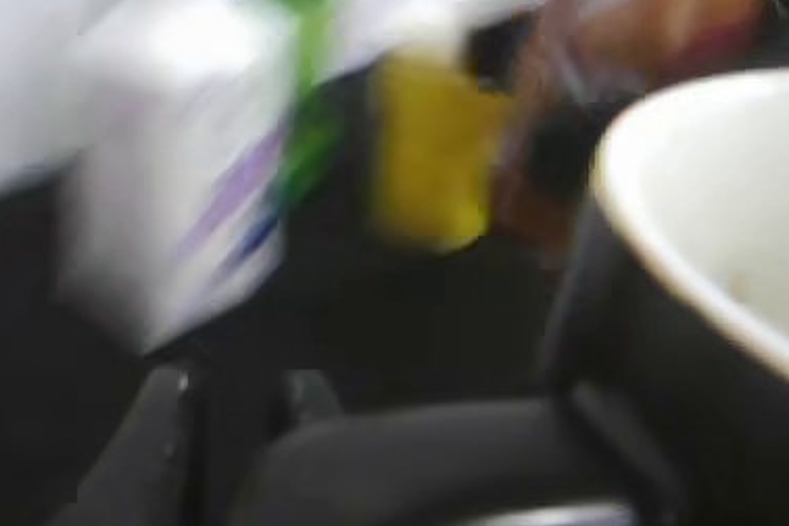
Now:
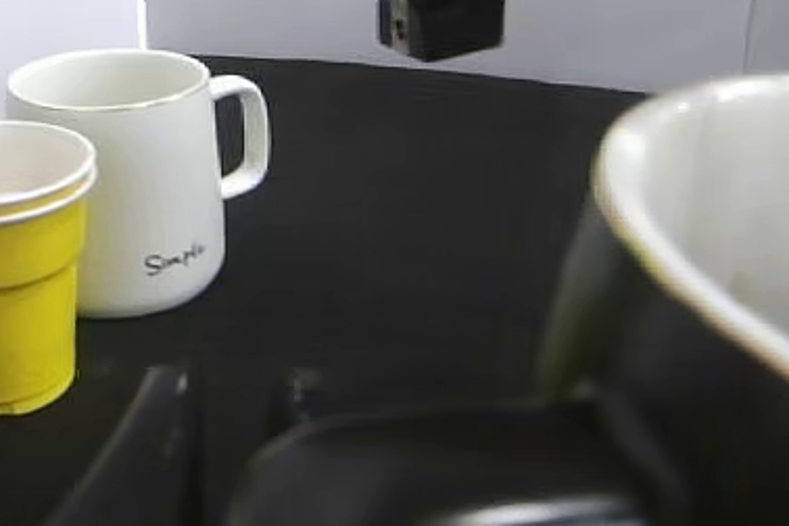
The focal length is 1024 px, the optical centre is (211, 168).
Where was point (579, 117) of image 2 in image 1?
out of view
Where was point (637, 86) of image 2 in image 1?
out of view
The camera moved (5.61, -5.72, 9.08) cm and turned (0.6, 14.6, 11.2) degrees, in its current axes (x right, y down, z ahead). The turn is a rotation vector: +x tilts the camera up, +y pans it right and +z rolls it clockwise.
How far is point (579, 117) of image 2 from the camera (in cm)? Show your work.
Same point in image 1: out of view, so can't triangulate
Depth by eye ≈ 60.7 cm
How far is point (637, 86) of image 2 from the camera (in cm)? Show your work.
Same point in image 1: out of view, so can't triangulate
Depth by eye ≈ 66.0 cm
